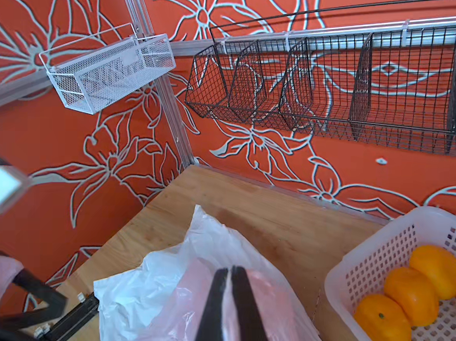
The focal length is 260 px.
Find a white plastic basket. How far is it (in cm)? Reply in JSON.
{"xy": [95, 79], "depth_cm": 54.5}
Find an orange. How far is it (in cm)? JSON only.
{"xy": [380, 317], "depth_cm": 39.1}
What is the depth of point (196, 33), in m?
0.677
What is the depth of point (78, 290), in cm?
61.6
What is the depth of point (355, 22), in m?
0.454
